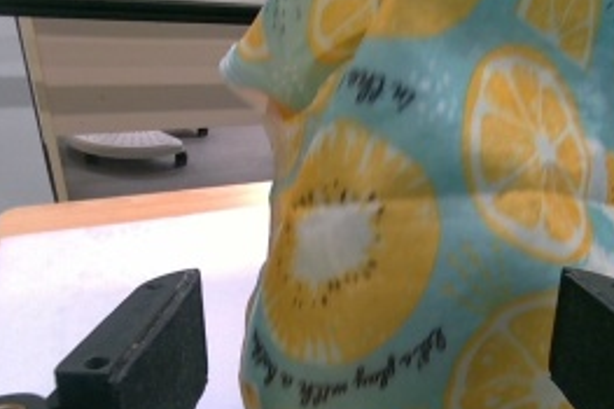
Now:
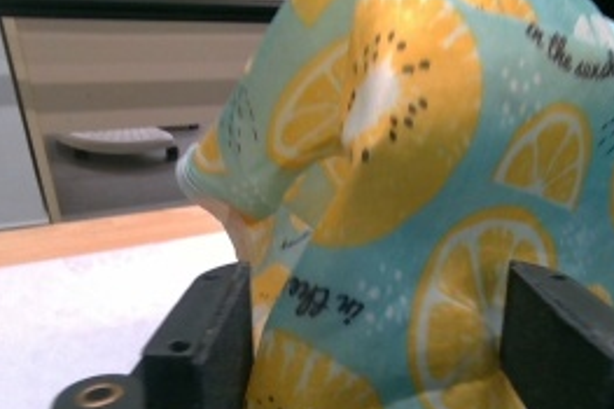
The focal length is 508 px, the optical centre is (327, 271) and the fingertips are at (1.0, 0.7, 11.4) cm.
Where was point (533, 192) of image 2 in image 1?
[550, 40]
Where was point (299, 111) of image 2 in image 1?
out of view
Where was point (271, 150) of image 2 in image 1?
[311, 36]
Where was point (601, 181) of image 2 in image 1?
[609, 47]
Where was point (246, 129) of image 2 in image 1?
[290, 9]
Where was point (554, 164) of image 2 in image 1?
[568, 16]
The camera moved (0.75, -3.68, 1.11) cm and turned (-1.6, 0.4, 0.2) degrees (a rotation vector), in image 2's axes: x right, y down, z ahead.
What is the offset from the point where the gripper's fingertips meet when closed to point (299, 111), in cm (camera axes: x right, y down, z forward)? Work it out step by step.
Match in image 1: out of view, so can't triangulate
Estimated depth ≈ 11.0 cm
Right of the camera = (x - centre x) × depth / focal length = (299 - 327) × 11.0 / 508 = -0.6 cm
Down from the camera = (y - centre y) × depth / focal length = (111 - 271) × 11.0 / 508 = -3.5 cm
From the fingertips = (right, down, depth) - fingertips = (-0.6, -3.5, 11.0) - (1.0, 0.7, 11.4) = (-1.6, -4.2, -0.4) cm
Would the fingertips close on that exact spot? no
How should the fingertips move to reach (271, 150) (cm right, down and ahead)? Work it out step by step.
Match in image 1: (311, 36)
Lens distortion: small
With the camera's turn undone = (311, 36) rotated by (1.6, -0.4, -0.2) degrees = (306, 19)
Shift in y = 19 - 150 = -131 px
Pixels from centre = 19 - 271 = -252 px
Depth = (focal length × move down - pixels from centre × move ahead) / shift = (508 × (-3.68) - (-252) × 1.11) / (-131) = (-1869.44 - (-279.72)) / (-131) = -1589.72 / (-131) = 12.1 cm
Right of the camera = (x - centre x) × depth / focal length = (271 - 327) × 12.1 / 508 = -1.3 cm
Down from the camera = (y - centre y) × depth / focal length = (150 - 271) × 12.1 / 508 = -2.9 cm
From the fingertips = (right, down, depth) - fingertips = (-1.3, -2.9, 12.1) - (1.0, 0.7, 11.4) = (-2.3, -3.6, 0.7) cm
Would the fingertips close on that exact spot? no
